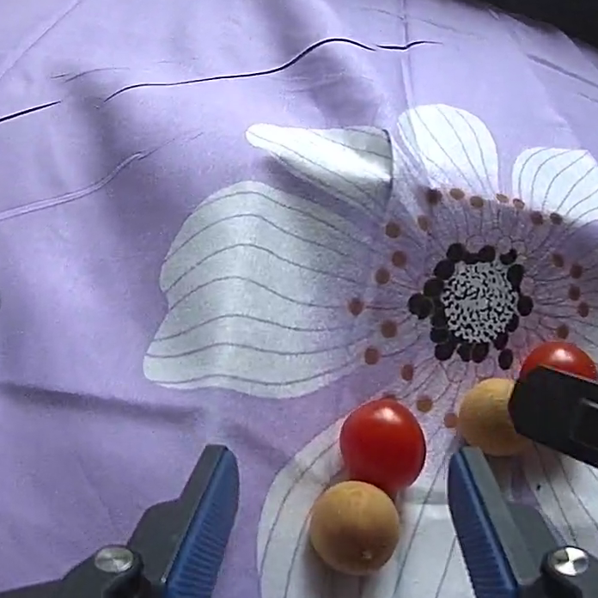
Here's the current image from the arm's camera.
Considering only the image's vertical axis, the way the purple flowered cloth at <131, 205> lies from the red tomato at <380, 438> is up.
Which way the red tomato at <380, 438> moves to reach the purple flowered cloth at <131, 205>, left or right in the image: left.
